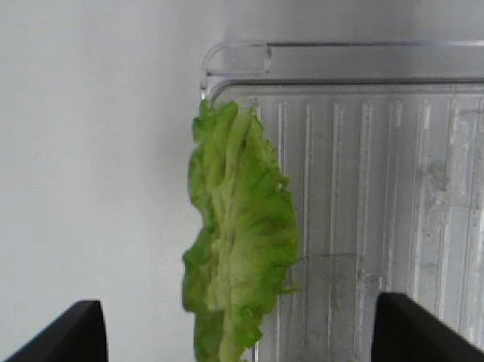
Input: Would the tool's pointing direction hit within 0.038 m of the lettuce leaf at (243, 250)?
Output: yes
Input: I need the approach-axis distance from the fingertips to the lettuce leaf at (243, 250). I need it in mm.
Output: 80 mm more.
